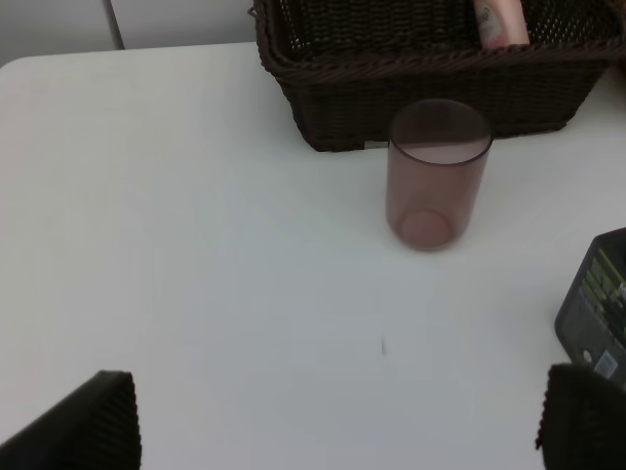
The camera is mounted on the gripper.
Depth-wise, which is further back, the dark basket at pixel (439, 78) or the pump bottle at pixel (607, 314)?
the dark basket

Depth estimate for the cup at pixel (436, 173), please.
0.398 m

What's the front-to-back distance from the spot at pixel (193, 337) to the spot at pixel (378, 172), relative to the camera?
0.102 m

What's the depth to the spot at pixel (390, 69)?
0.466 m

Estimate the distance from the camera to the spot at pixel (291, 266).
0.477 m

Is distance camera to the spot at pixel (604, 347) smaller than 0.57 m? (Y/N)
Y

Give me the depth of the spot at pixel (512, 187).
0.523 m

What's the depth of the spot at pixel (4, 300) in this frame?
0.465 m

